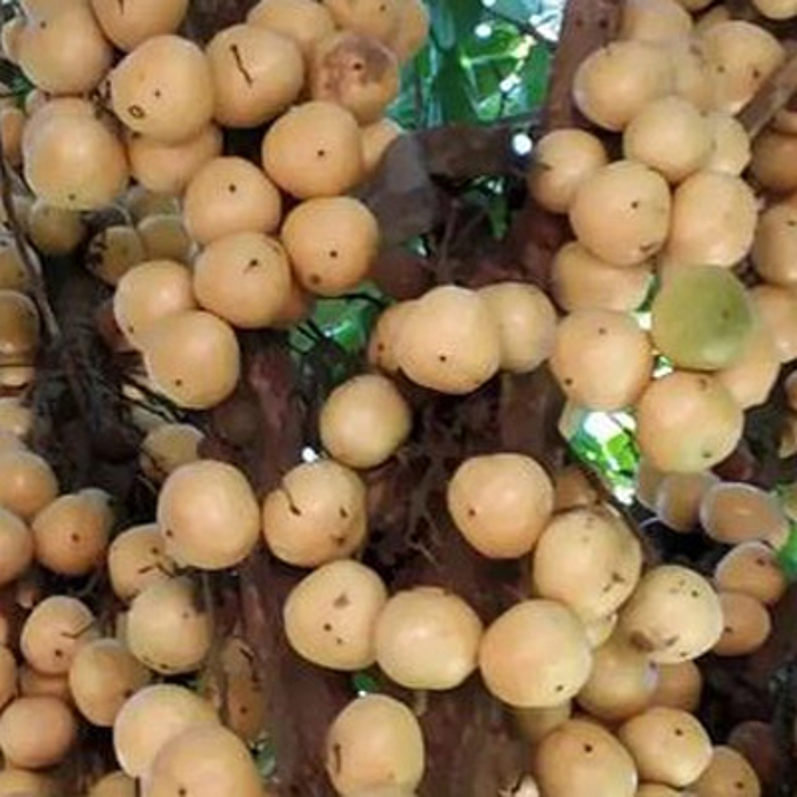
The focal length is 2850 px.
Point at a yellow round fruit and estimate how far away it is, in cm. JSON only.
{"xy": [588, 562], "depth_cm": 76.9}
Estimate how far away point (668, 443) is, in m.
0.791
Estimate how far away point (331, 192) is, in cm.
82.7
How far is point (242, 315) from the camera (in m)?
0.817
